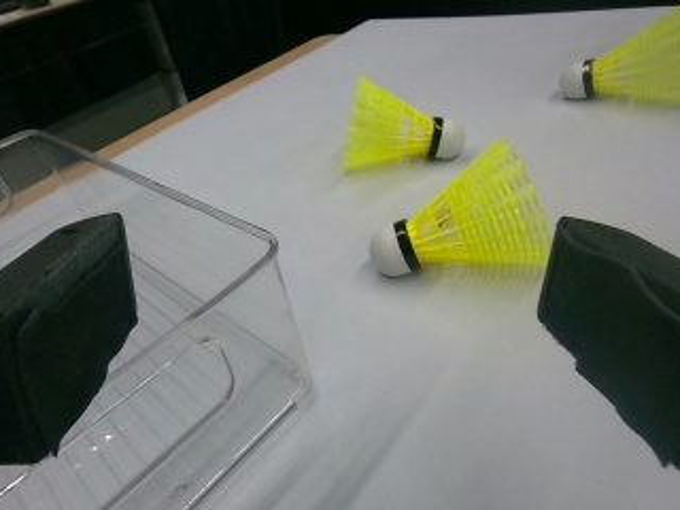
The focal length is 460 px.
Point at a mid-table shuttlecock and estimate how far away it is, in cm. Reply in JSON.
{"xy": [392, 132], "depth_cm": 30.7}
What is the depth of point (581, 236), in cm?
8.0
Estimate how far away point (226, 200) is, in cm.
34.0
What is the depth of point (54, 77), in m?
1.61
